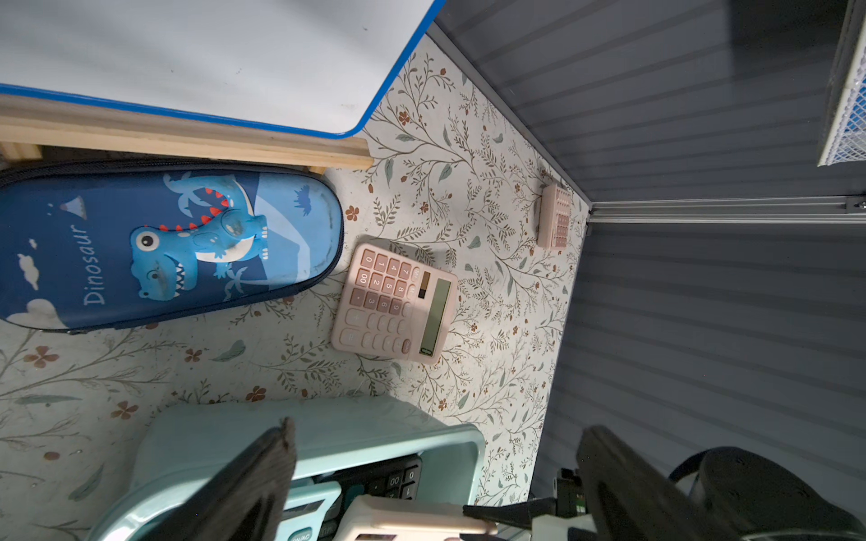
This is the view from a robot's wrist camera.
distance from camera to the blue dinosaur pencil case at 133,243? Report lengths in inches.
8.1 inches
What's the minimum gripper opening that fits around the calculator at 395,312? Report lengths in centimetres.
14.4 centimetres
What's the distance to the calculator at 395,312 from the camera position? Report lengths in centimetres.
37.3 centimetres
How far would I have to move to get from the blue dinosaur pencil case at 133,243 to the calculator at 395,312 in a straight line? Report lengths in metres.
0.239 metres
